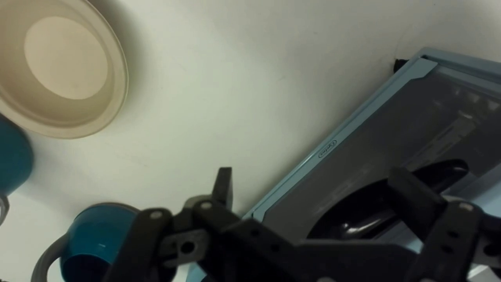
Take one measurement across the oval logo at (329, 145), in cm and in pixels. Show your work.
True span ≈ 2.6 cm
Edges: (318, 156), (336, 140)
Apparent span = √((336 - 318)² + (156 - 140)²) = 24 px
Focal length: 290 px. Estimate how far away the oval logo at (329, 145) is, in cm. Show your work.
Depth = focal length × true span / apparent span = 290 × 2.6 / 24 = 31.4 cm
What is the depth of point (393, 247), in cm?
9.4
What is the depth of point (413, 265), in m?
0.08
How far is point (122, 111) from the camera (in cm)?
34.4
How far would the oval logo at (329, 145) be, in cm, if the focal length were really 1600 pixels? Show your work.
Depth = focal length × true span / apparent span = 1600 × 2.6 / 24 = 173.3 cm
